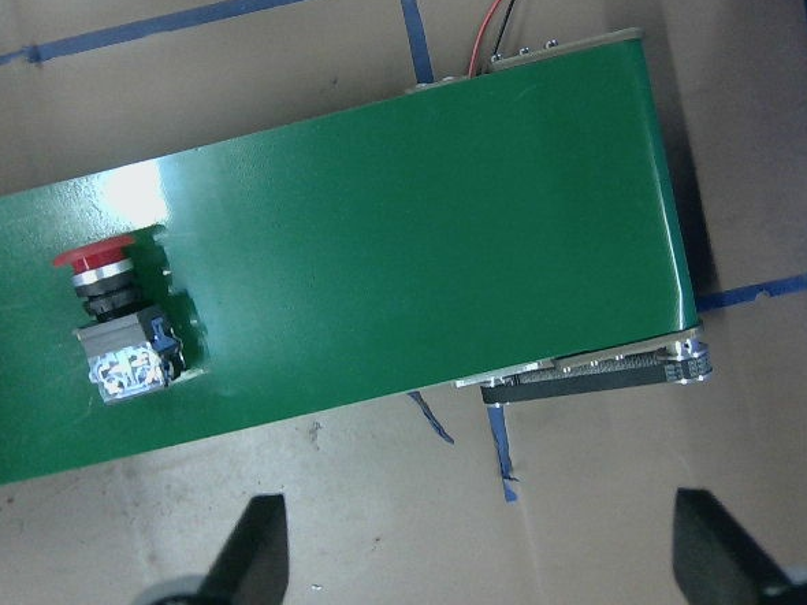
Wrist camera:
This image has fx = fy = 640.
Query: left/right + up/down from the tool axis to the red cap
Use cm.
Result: 18.4 cm left and 4.9 cm up
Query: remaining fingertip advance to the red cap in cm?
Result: 16.9 cm
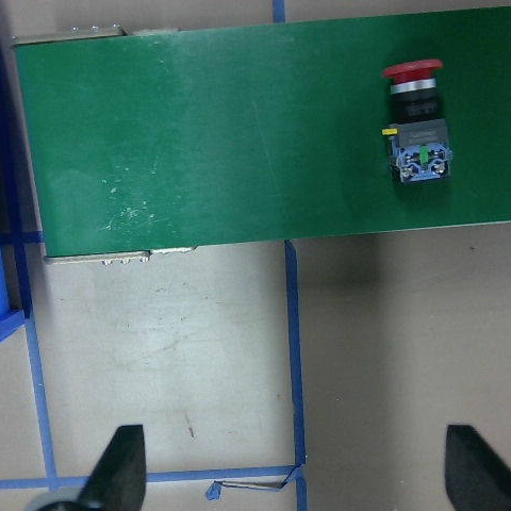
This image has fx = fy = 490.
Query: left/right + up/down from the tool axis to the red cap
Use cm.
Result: 9.2 cm right and 16.4 cm up
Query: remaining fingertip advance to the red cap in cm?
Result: 19.4 cm
